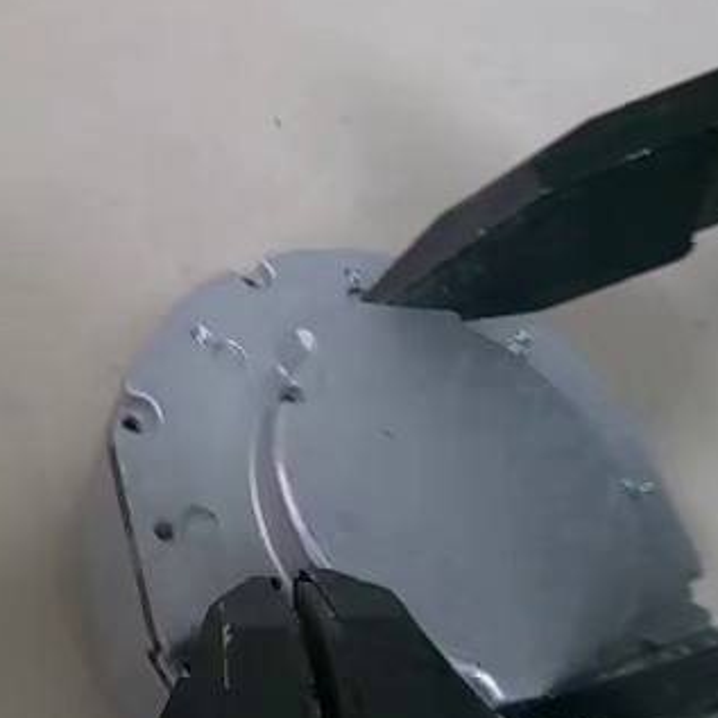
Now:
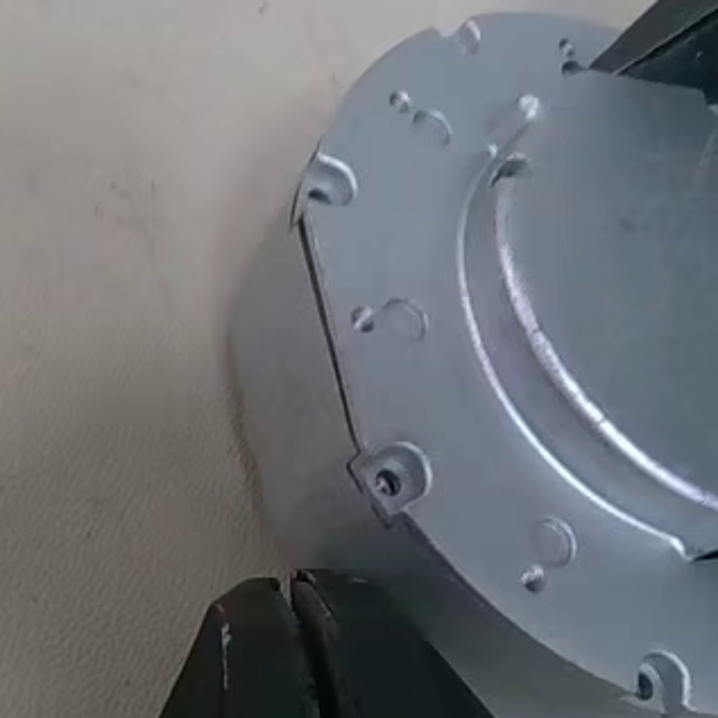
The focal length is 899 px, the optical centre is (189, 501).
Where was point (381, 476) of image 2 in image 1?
[180, 665]
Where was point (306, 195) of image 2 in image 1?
[120, 423]
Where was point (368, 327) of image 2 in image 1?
[167, 535]
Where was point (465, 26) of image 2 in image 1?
[261, 264]
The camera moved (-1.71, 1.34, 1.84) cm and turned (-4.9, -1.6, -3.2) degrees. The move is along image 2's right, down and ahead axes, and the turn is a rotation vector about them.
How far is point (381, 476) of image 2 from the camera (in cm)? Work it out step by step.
In image 1: (180, 665)
Lens distortion: small
Without the rotation = (180, 665) rotated by (4.9, 1.6, 3.2) degrees = (198, 587)
Shift in x = 198 − 381 = -183 px
Pixels from centre = 198 − 189 = 9 px
Depth = (focal length × move right − pixels from centre × move ahead) ÷ shift = (899 × (-1.71) − 9 × 1.84) ÷ (-183) = (-1537.29 − 16.56) ÷ (-183) = -1553.85 ÷ (-183) = 8.5 cm
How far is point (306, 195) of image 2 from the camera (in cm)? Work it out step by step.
In image 1: (120, 423)
Lens distortion: small
Without the rotation = (120, 423) rotated by (4.9, 1.6, 3.2) degrees = (151, 342)
Shift in x = 151 − 306 = -155 px
Pixels from centre = 151 − 189 = -38 px
Depth = (focal length × move right − pixels from centre × move ahead) ÷ shift = (899 × (-1.71) − (-38) × 1.84) ÷ (-155) = (-1537.29 − (-69.92)) ÷ (-155) = -1467.37 ÷ (-155) = 9.5 cm
